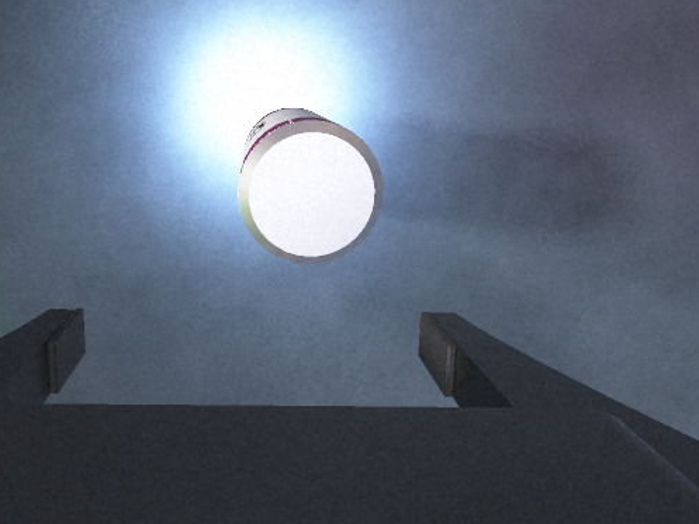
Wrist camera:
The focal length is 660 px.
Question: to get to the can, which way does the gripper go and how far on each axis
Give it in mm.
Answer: Right: 20 mm, then up: 25 mm, then forward: 82 mm.

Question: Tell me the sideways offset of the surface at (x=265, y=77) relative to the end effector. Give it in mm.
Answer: Right: 6 mm.

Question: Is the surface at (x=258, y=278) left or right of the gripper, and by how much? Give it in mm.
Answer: Right: 3 mm.

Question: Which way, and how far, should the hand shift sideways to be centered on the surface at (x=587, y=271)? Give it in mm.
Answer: Right: 194 mm.

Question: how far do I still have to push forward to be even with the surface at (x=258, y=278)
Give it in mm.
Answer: 219 mm.

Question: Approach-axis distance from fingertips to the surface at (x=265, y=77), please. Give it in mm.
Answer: 215 mm.

